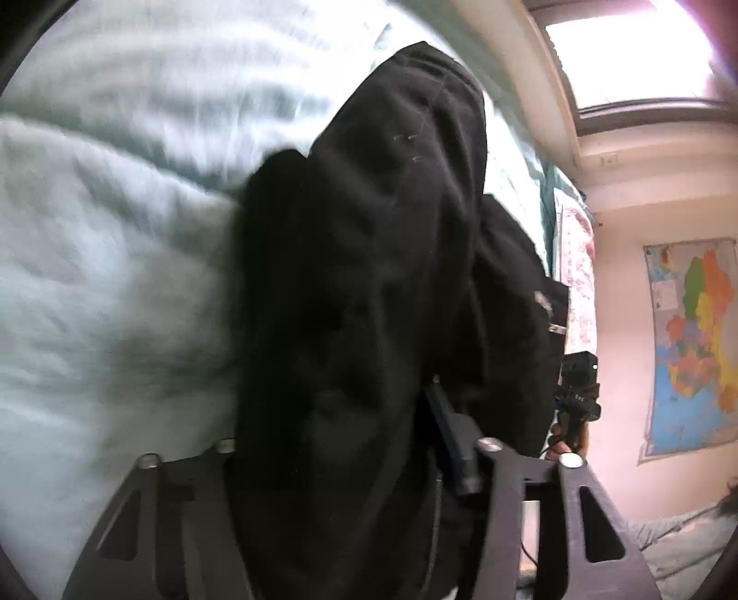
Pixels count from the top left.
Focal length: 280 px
- Between the pink patterned cloth at (577, 277) and the large black garment at (369, 300), which is nearer the lens? Return JSON.
- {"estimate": "large black garment"}
- Please identify which of pixel (129, 264) and pixel (441, 211) is nearest the camera. Return JSON.
- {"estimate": "pixel (129, 264)"}
- Out of pixel (553, 134) and pixel (387, 172), which one is the farther away? Return JSON.
- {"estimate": "pixel (553, 134)"}
- Which has the lower depth value, pixel (263, 235) or pixel (163, 258)? Return JSON.
- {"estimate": "pixel (163, 258)"}
- What's the depth to pixel (310, 306)? [centimeters] Return JSON.
- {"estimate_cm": 7.7}
- Say how far the large black garment at (369, 300) is from the pink patterned cloth at (577, 277). [centimeters] Return JSON.
- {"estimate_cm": 84.9}
- Estimate the true distance between pixel (263, 235) and pixel (553, 134). [centimeters] Return JSON.
- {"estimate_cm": 95.4}
